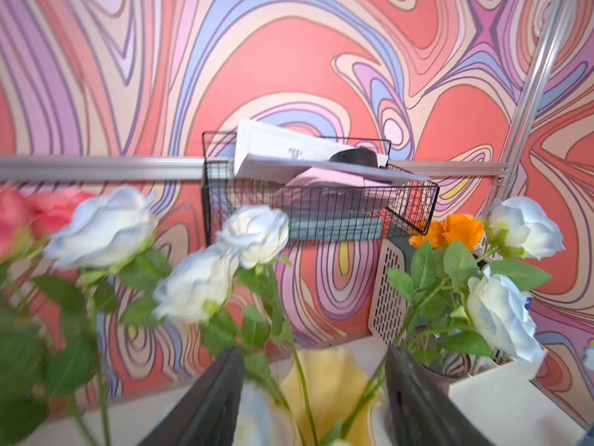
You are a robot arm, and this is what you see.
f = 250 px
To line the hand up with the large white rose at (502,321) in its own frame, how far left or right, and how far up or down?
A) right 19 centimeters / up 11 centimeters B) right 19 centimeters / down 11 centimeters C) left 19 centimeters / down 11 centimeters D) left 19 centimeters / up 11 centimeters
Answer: B) right 19 centimeters / down 11 centimeters
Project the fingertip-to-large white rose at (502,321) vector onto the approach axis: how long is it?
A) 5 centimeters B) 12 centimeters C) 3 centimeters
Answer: B) 12 centimeters
